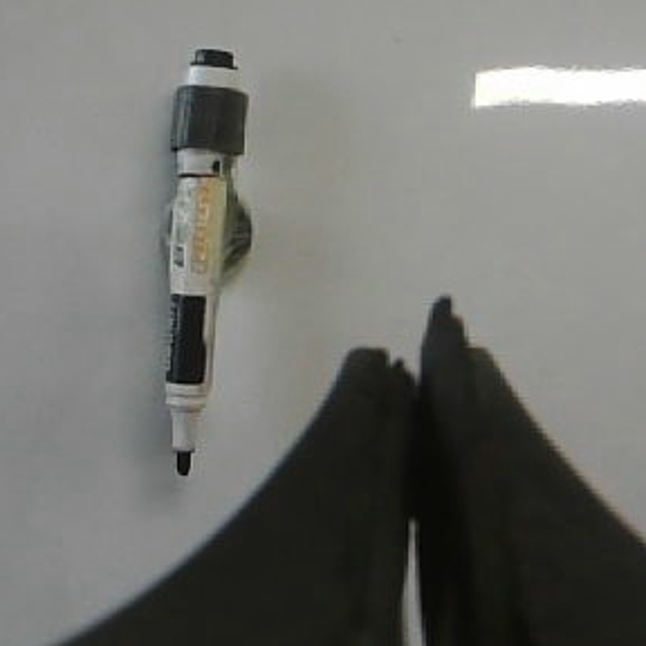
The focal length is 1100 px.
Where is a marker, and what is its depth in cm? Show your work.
Pixel: (209, 106)
Opposite edges: (178, 472), (215, 49)
Size in the image = sqrt((215 - 178)**2 + (472 - 49)**2) = 425 px
Physical size ~ 13.7 cm
Distance from the camera = focal length * physical size / size in the image = 1100 * 13.7 / 425 = 35.5 cm
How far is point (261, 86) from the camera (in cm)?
37.6
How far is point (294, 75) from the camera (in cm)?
37.6
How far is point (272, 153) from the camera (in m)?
0.377
